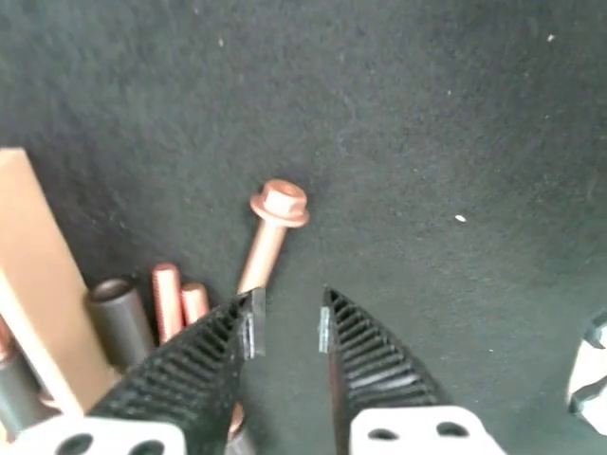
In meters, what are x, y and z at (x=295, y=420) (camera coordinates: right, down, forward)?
(-0.005, 0.107, 0.236)

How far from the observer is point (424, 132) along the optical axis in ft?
0.546

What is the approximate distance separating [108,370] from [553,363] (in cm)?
24.2

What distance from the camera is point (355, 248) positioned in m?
0.188

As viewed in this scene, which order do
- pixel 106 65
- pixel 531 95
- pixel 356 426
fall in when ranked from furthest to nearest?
1. pixel 531 95
2. pixel 106 65
3. pixel 356 426

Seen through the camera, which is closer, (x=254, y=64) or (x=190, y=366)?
(x=190, y=366)

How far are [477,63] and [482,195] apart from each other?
0.057 meters

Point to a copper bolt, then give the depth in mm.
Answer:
[267,232], 166 mm

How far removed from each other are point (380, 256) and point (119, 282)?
10.9cm

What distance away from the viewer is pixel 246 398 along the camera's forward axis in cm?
22.1

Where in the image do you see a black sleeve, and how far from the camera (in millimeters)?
(119, 319), 163 millimeters

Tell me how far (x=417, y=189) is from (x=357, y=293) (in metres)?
0.057

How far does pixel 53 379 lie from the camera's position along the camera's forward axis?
0.447ft

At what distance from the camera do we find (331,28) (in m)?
0.142

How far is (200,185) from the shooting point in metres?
0.160

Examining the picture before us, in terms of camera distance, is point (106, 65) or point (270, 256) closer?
point (106, 65)

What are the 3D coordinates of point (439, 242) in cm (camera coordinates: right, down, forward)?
(6.1, 0.7, 19.5)

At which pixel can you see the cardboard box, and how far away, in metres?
(33, 285), 0.134 metres

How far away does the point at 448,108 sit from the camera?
0.164 meters

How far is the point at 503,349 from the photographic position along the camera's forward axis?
24.0cm
